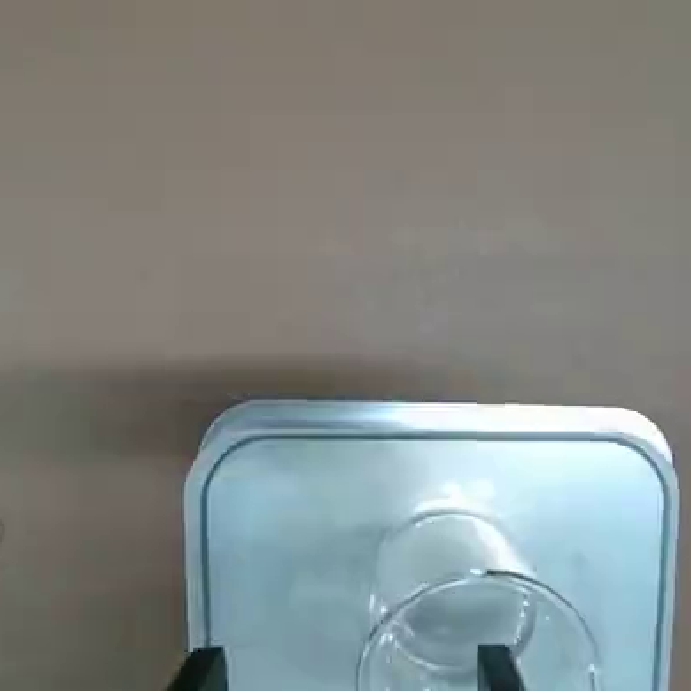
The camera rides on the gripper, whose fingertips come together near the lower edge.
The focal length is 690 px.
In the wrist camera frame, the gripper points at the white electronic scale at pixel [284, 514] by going up.
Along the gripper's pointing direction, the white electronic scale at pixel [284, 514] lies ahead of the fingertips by 5 cm.
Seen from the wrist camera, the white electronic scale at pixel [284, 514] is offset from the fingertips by 2 cm left.
